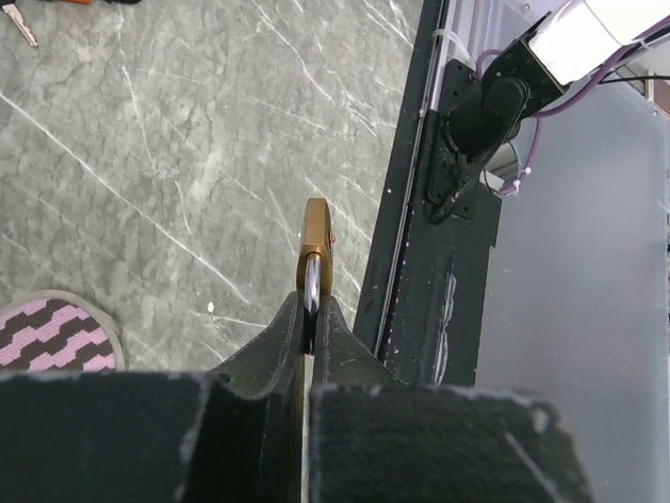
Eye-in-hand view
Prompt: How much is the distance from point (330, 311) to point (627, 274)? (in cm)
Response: It comes to 66.6 cm.

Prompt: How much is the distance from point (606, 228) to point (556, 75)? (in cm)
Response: It comes to 35.4 cm.

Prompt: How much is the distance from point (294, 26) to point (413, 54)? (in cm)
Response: It comes to 15.6 cm.

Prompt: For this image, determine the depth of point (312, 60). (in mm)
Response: Estimated at 434 mm.

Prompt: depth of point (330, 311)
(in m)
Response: About 0.121 m.

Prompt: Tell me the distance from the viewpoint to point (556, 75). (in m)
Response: I'd estimate 0.357 m.

